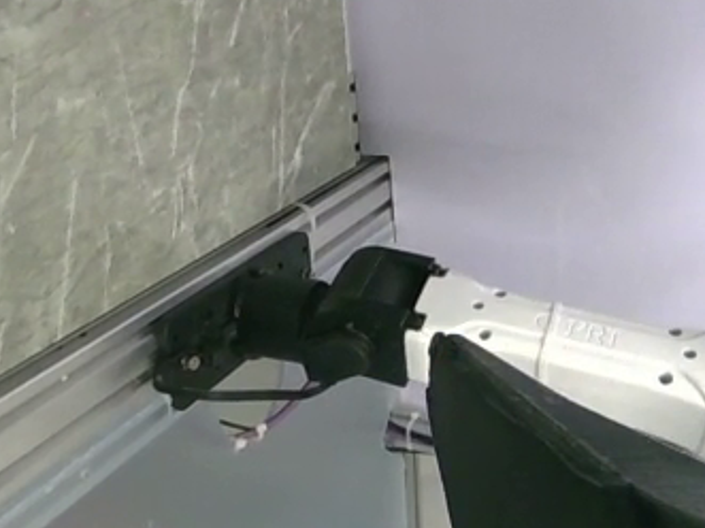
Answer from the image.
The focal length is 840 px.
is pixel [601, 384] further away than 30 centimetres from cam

yes

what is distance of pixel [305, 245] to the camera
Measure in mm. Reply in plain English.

Pixel [305, 245] appears at a camera distance of 708 millimetres.

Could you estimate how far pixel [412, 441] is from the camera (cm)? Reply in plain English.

Seen from the camera, pixel [412, 441] lies at a depth of 92.9 centimetres.

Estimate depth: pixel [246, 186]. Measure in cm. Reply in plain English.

The z-distance from the camera to pixel [246, 186] is 63.1 centimetres.

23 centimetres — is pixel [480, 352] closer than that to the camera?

yes

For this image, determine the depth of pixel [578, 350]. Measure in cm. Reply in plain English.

The depth of pixel [578, 350] is 50.8 centimetres.

